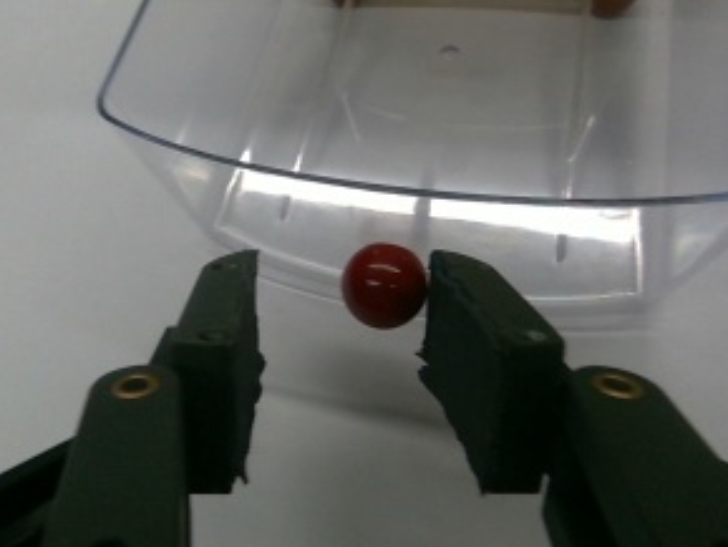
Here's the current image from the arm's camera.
**Now find how far the red knob near (384, 286) is from the surface at (426, 477). [meters] Format: JSON**
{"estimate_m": 0.055}

